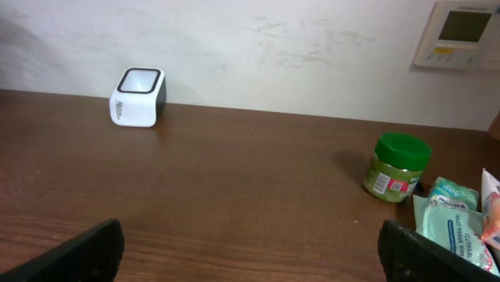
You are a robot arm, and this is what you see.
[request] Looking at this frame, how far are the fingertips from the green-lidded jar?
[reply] ~31.6 cm.
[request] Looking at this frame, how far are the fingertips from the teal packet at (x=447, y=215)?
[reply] ~31.0 cm.
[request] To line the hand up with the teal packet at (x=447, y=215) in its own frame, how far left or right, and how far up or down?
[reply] Right: 23.2 cm / down: 13.1 cm.
